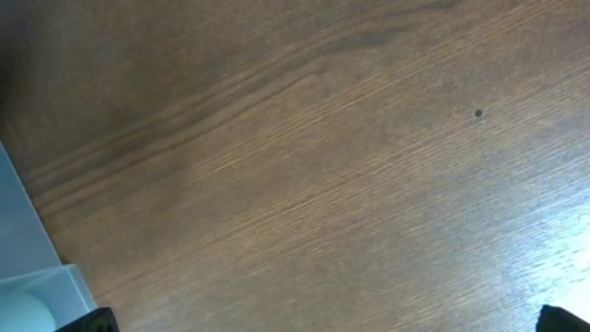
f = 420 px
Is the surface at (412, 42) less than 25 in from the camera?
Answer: Yes.
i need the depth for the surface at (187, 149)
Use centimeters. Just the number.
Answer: 29.8
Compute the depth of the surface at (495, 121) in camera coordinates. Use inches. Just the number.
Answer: 10.5
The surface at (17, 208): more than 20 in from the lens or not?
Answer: No.
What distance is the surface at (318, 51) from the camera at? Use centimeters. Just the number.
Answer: 28.3
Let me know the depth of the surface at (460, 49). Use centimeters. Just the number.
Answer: 26.9
